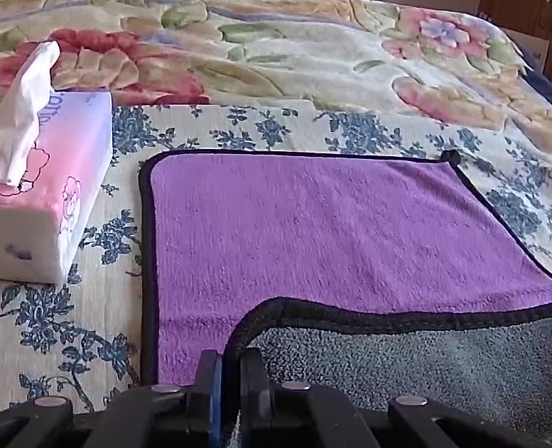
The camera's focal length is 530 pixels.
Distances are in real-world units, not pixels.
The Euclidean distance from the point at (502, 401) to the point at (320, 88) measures 49 centimeters.
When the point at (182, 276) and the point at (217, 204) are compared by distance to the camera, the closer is the point at (182, 276).
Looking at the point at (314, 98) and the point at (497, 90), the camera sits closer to the point at (314, 98).
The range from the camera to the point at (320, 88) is 62 centimeters.
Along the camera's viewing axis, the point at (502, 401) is 19 centimeters out.
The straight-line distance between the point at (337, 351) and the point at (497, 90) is 70 centimeters.
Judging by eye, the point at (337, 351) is 17 centimeters from the camera.
